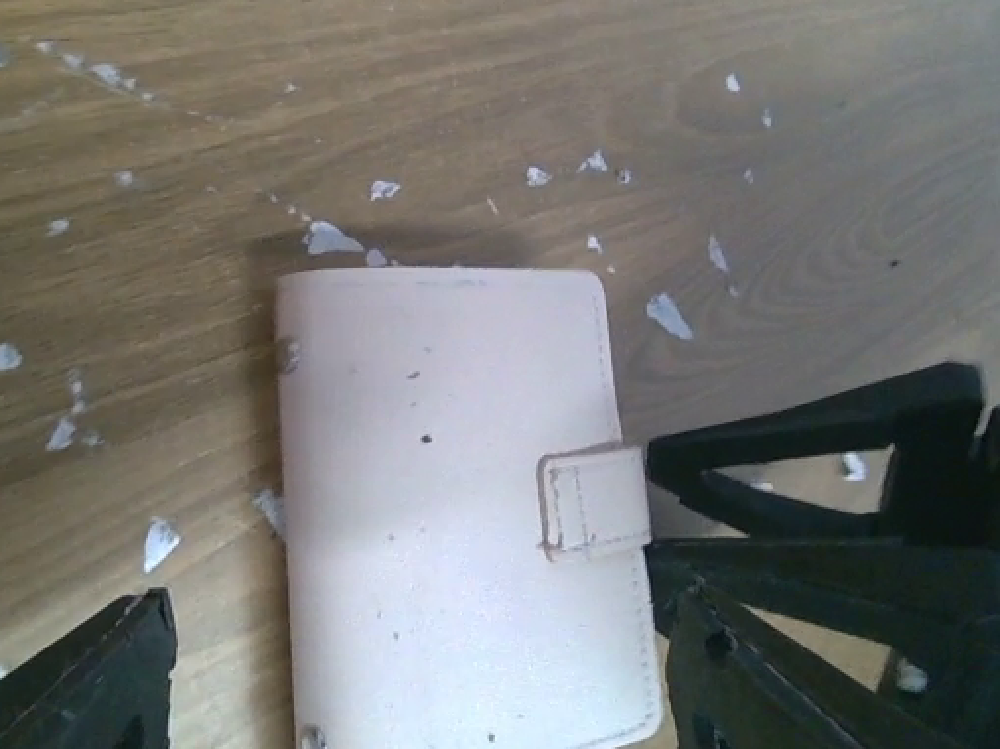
- Would the gripper still be short of the beige card holder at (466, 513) after advancing 4.3 centimeters in the direction it points? Yes or no?
- Yes
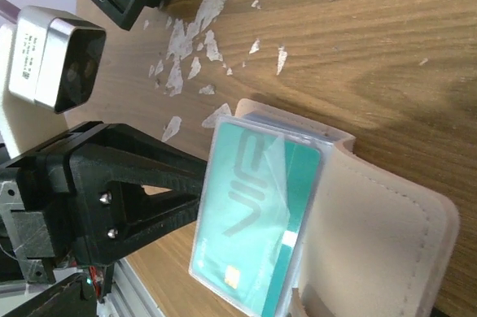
- Would the gripper still be short of the teal credit card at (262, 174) after advancing 2.8 centimeters in the direction it points? Yes or no?
- Yes
